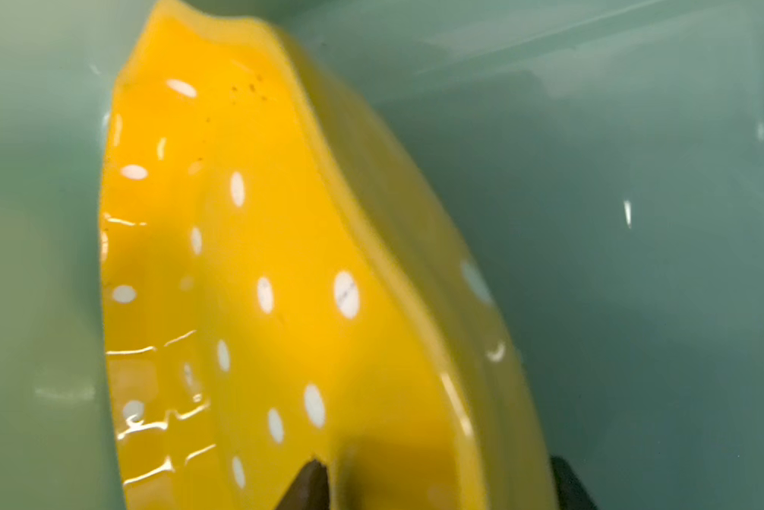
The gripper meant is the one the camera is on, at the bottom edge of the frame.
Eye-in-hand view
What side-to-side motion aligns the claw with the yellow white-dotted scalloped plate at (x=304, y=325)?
2.3 cm to the left
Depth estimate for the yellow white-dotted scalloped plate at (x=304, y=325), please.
10.4 cm
